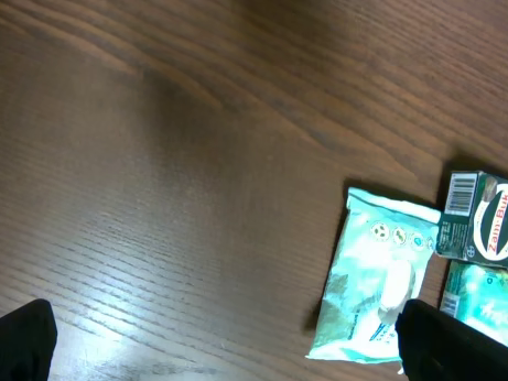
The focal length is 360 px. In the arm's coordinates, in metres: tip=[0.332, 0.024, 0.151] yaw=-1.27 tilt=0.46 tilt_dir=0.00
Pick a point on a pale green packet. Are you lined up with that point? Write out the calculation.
Pale green packet: pixel (390, 231)
Going straight down, the gripper lands at: (188, 237)
Error right in the image ≈ 0.136 m
Error up in the image ≈ 0.007 m
Image right, in the arm's axes = (cos(yaw), sin(yaw)) = (cos(-1.27), sin(-1.27)) = (0.296, -0.955)
Image up, in the arm's axes = (-sin(yaw), cos(yaw)) = (0.955, 0.296)
Move = error right × image right + error up × image up = 0.136 × (0.296, -0.955) + 0.007 × (0.955, 0.296) = (0.047, -0.128) m
New position = tip + move = (0.332, 0.024) + (0.047, -0.128) = (0.379, -0.104) m
Distance to move = √(0.047² + (-0.128)²) = 0.136 m
Lined up (within 0.02 m)? 0.136 ≥ 0.02, so no
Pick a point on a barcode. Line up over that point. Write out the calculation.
Barcode: pixel (461, 192)
Going straight down, the gripper lands at: (188, 237)
Error right in the image ≈ 0.196 m
Error up in the image ≈ 0.034 m
Image right, in the arm's axes = (cos(yaw), sin(yaw)) = (cos(-1.27), sin(-1.27)) = (0.296, -0.955)
Image up, in the arm's axes = (-sin(yaw), cos(yaw)) = (0.955, 0.296)
Move = error right × image right + error up × image up = 0.196 × (0.296, -0.955) + 0.034 × (0.955, 0.296) = (0.090, -0.177) m
New position = tip + move = (0.332, 0.024) + (0.090, -0.177) = (0.422, -0.153) m
Distance to move = √(0.090² + (-0.177)²) = 0.199 m
Lined up before moving (within 0.02 m)? 0.199 ≥ 0.02, so no
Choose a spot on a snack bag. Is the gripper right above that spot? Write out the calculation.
Snack bag: pixel (488, 296)
Going straight down, the gripper lands at: (188, 237)
Error right in the image ≈ 0.213 m
Error up in the image ≈ -0.040 m
Image right, in the arm's axes = (cos(yaw), sin(yaw)) = (cos(-1.27), sin(-1.27)) = (0.296, -0.955)
Image up, in the arm's axes = (-sin(yaw), cos(yaw)) = (0.955, 0.296)
Move = error right × image right + error up × image up = 0.213 × (0.296, -0.955) + (-0.040) × (0.955, 0.296) = (0.025, -0.215) m
New position = tip + move = (0.332, 0.024) + (0.025, -0.215) = (0.357, -0.191) m
Distance to move = √(0.025² + (-0.215)²) = 0.216 m
Lined up (within 0.02 m)? 0.216 ≥ 0.02, so no
